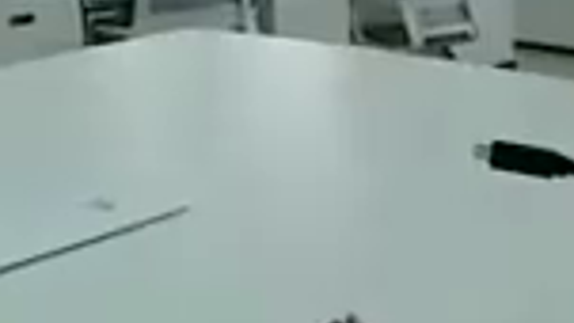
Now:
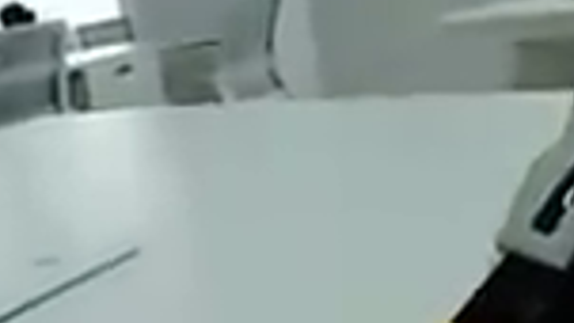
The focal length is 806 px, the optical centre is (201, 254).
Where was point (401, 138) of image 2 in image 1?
[495, 130]
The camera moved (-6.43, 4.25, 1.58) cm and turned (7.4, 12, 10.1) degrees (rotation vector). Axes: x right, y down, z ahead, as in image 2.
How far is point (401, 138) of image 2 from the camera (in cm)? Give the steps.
Match in image 1: (495, 130)
Lens distortion: too large to triangulate
Depth by eye ≈ 55.8 cm
